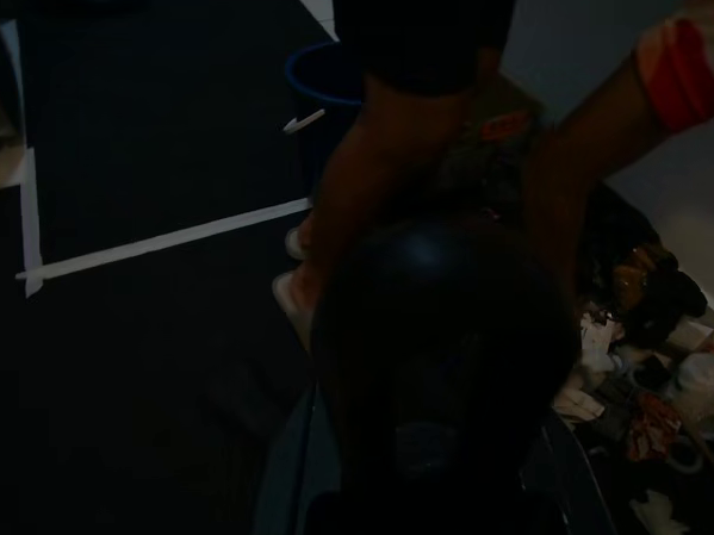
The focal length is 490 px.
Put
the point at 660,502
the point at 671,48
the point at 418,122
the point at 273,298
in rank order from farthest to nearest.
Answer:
the point at 273,298
the point at 660,502
the point at 418,122
the point at 671,48

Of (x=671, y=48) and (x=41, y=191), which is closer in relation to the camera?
(x=671, y=48)

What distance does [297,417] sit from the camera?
7.8 cm

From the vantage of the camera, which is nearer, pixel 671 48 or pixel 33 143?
pixel 671 48

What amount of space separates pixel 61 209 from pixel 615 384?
1.07m

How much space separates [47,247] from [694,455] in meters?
1.15

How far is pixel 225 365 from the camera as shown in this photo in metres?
0.78

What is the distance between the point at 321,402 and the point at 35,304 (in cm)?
93.1

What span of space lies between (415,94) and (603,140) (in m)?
0.19

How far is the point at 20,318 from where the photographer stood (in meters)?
0.81

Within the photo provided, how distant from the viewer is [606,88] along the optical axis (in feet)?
1.50

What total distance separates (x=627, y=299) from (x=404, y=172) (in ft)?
1.55

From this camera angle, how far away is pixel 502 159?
103.5 cm

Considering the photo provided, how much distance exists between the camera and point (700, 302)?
2.436 ft

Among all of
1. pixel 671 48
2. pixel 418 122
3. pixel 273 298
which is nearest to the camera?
pixel 671 48

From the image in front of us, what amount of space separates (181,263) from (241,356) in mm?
234

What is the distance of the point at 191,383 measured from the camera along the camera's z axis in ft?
2.49

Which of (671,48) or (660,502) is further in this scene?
(660,502)

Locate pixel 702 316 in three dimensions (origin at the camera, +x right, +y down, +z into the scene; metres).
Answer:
(0.585, 0.083, 0.795)

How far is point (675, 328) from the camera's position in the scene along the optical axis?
775mm

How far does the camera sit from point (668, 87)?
41.4 centimetres

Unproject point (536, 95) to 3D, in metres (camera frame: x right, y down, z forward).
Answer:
(0.374, -0.359, 0.994)

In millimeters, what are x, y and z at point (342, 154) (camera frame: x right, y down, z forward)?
(-19, -140, 596)
